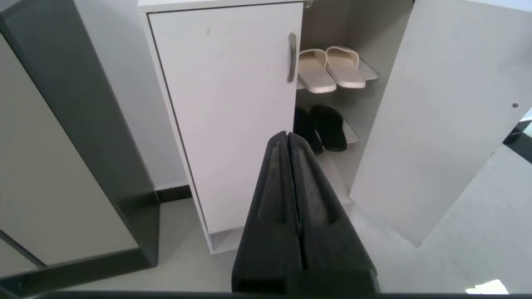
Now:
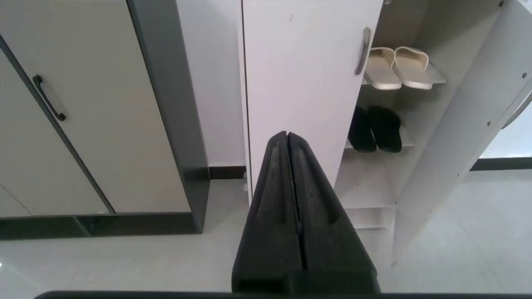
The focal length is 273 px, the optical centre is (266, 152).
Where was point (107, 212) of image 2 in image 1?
[35, 268]
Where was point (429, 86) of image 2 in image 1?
[362, 85]
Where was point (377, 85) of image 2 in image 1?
[313, 89]
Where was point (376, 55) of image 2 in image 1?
[309, 57]
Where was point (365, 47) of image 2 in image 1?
[293, 53]
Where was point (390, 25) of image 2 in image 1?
[318, 25]
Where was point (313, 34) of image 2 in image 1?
[236, 45]
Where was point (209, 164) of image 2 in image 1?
[155, 187]
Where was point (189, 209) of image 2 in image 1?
[135, 244]
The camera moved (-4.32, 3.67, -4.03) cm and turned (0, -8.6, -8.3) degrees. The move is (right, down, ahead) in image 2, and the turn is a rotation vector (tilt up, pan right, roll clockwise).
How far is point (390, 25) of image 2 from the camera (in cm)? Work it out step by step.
In image 1: (318, 25)
Lens distortion: small
Without the rotation = (318, 25) rotated by (0, 8.6, 8.3) degrees = (381, 31)
Shift in x = 381 − 390 = -9 px, too small to triangulate
Depth ≈ 77.4 cm
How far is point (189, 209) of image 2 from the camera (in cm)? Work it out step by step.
In image 1: (135, 244)
Lens distortion: small
Without the rotation = (135, 244) rotated by (0, 8.6, 8.3) degrees = (171, 223)
Shift in x = 171 − 189 = -18 px
Pixels from centre = 171 − 266 = -95 px
Depth = (focal length × move right − pixels from centre × move ahead) ÷ shift = (273 × (-4.32) − (-95) × (-4.03)) ÷ (-18) = (-1179.36 − 382.85) ÷ (-18) = -1562.21 ÷ (-18) = 86.8 cm
